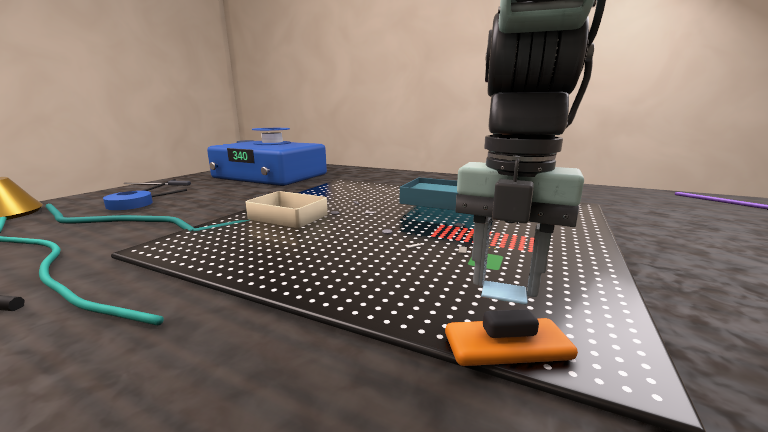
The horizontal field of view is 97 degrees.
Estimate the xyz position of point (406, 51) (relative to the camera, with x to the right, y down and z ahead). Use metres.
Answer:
(0.160, -1.171, 2.425)

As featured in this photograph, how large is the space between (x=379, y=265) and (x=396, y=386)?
0.831 feet

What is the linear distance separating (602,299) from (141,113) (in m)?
3.046

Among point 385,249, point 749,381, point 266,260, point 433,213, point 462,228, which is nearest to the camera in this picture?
point 749,381

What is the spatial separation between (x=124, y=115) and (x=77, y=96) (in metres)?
0.277

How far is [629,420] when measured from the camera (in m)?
0.304

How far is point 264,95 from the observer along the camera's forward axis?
3070mm

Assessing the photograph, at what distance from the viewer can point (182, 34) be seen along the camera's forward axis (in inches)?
106.56

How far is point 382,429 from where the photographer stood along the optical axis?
296 mm

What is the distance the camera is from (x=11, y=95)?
1899 mm

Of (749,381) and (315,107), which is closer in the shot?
(749,381)

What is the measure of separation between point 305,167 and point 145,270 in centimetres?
77.6

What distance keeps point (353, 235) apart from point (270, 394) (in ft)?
1.342

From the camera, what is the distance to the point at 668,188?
1.993 metres

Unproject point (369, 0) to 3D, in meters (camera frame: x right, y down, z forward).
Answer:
(-0.104, -1.544, 2.440)

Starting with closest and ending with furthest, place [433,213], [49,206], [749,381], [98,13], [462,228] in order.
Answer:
[749,381] → [462,228] → [433,213] → [49,206] → [98,13]

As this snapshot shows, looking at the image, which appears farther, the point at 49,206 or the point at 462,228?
the point at 49,206

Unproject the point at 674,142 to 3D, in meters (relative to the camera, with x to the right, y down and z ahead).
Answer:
(1.641, -0.415, 1.924)

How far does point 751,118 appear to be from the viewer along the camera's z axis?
1765mm

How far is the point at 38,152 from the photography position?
203.0 centimetres

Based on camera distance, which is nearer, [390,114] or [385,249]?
[385,249]

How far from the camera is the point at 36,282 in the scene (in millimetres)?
549

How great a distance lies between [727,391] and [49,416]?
642 mm
